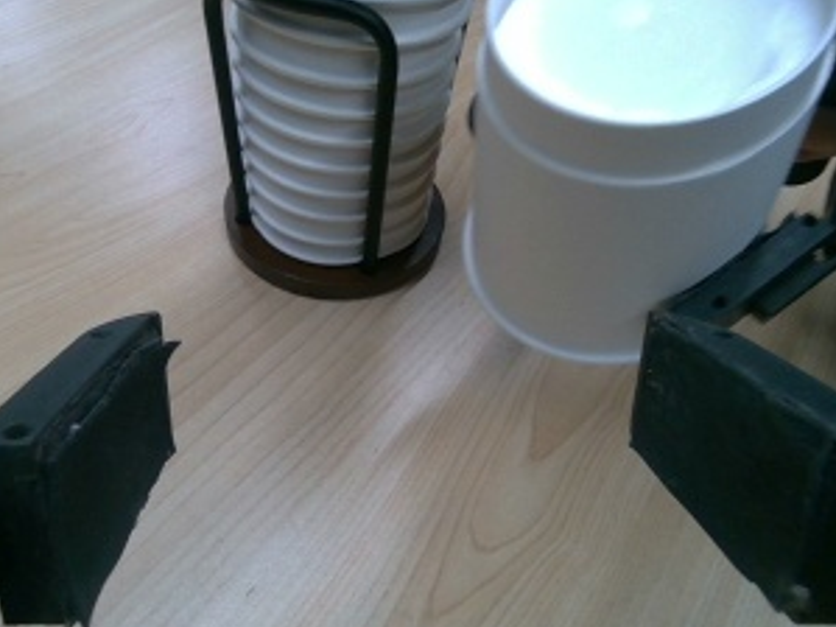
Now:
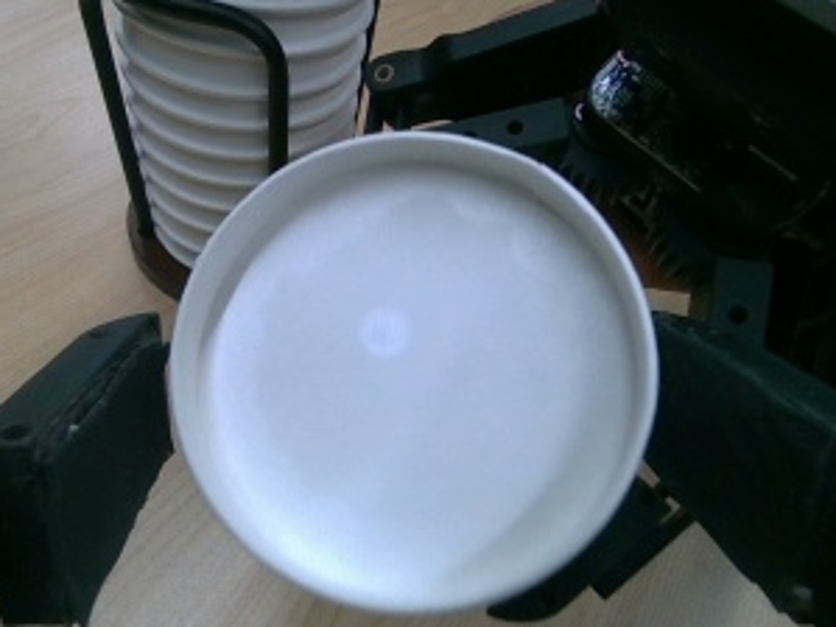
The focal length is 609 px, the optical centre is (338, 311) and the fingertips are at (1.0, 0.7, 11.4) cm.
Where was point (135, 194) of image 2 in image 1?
[236, 183]
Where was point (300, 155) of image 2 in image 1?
[402, 141]
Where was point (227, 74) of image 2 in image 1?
[338, 64]
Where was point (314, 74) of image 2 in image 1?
[418, 64]
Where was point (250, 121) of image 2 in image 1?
[356, 110]
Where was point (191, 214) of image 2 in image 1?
[291, 200]
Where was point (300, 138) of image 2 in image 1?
[403, 127]
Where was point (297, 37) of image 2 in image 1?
[404, 29]
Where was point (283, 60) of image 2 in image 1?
[395, 49]
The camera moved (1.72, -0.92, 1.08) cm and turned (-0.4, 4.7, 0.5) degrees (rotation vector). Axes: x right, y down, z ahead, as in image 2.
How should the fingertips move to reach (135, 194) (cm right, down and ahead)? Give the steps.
In image 1: (236, 183)
Lens distortion: small
Without the rotation = (236, 183) rotated by (0.4, -4.7, -0.5) degrees = (182, 177)
Disparity in x = 182 - 135 = 47 px
Pixels from centre = 182 - 338 = -156 px
Depth = (focal length × move right - pixels from centre × move ahead) / disparity = (609 × 1.72 - (-156) × 1.08) / 47 = (1047.48 - (-168.48)) / 47 = 1215.96 / 47 = 25.9 cm
Right of the camera = (x - centre x) × depth / focal length = (135 - 338) × 25.9 / 609 = -8.6 cm
Down from the camera = (y - centre y) × depth / focal length = (194 - 311) × 25.9 / 609 = -5.0 cm
Offset = (right, down, depth) - fingertips = (-8.6, -5.0, 25.9) - (1.0, 0.7, 11.4) = (-9.6, -5.7, 14.5) cm
Would the fingertips close on that exact spot? no
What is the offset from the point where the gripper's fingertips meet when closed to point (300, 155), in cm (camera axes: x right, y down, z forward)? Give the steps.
In image 1: (402, 141)
Lens distortion: small
Without the rotation = (402, 141) rotated by (0.4, -4.7, -0.5) degrees = (350, 137)
Disparity in x = 350 - 300 = 50 px
Pixels from centre = 350 - 338 = 12 px
Depth = (focal length × move right - pixels from centre × move ahead) / disparity = (609 × 1.72 - 12 × 1.08) / 50 = (1047.48 - 12.96) / 50 = 1034.52 / 50 = 20.7 cm
Right of the camera = (x - centre x) × depth / focal length = (300 - 338) × 20.7 / 609 = -1.3 cm
Down from the camera = (y - centre y) × depth / focal length = (155 - 311) × 20.7 / 609 = -5.3 cm
Offset = (right, down, depth) - fingertips = (-1.3, -5.3, 20.7) - (1.0, 0.7, 11.4) = (-2.3, -6.0, 9.3) cm
Would the fingertips close on that exact spot? no
